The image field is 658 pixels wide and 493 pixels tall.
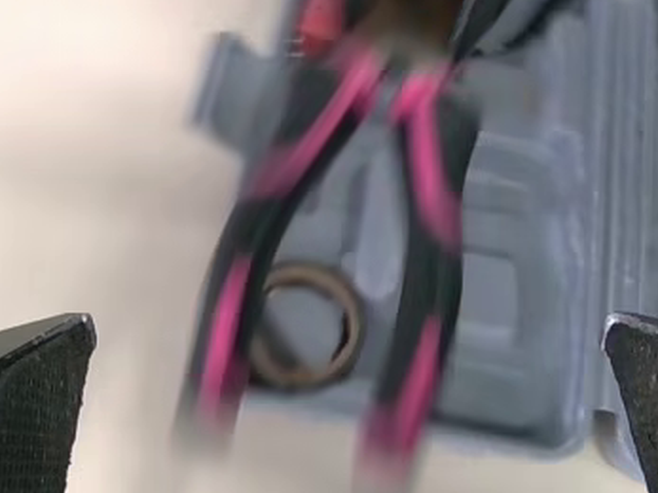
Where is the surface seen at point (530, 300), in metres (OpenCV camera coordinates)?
(0.066, 0.018, 0.251)

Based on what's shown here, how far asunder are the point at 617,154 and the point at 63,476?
232mm

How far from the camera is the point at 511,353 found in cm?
24.3

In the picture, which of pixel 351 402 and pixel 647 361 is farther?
pixel 351 402

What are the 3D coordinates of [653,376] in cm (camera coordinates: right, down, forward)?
(4.0, 1.6, 9.4)

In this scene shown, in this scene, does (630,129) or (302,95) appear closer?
(302,95)

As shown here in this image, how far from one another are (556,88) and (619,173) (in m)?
0.042

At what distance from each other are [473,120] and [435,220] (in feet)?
0.117

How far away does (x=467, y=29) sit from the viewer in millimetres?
207

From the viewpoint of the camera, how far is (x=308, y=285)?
0.791 feet

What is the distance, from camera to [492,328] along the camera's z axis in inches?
9.62

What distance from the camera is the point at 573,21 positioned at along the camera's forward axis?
29.2cm

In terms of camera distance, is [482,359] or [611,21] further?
[611,21]

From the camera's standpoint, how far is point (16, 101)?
0.886 ft

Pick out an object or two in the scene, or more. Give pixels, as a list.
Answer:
- brown ring (308,338)

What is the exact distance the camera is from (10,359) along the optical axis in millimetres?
75

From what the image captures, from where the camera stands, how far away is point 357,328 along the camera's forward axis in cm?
23.5

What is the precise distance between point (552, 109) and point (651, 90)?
0.034 meters
